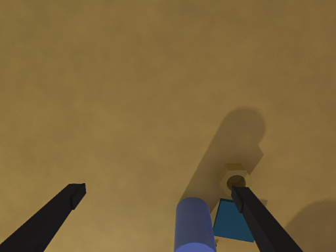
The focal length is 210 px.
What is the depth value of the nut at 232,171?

22.3 cm

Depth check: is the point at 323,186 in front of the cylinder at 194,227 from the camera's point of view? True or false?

False

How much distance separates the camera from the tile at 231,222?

25.6 cm

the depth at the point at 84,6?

20.4 cm

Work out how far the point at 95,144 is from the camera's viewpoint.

24.5 cm

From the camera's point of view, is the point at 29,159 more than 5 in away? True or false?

True

